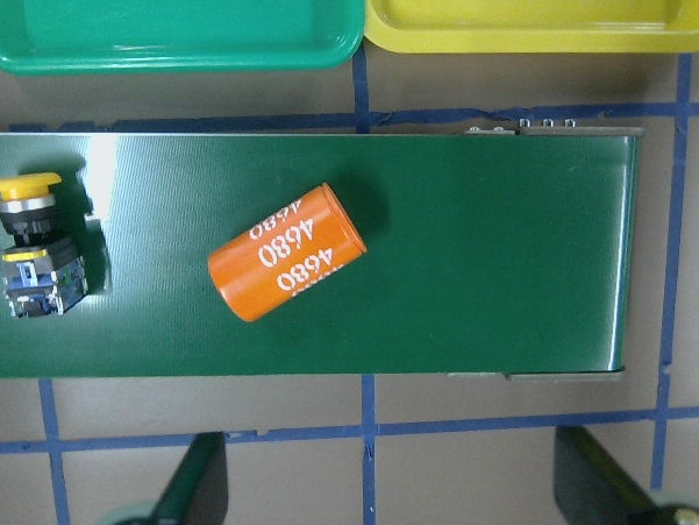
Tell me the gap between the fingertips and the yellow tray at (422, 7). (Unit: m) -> 0.312m.
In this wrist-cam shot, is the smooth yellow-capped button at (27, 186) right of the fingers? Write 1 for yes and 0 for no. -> 0
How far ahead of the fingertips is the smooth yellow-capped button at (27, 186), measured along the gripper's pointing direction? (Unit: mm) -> 149mm.
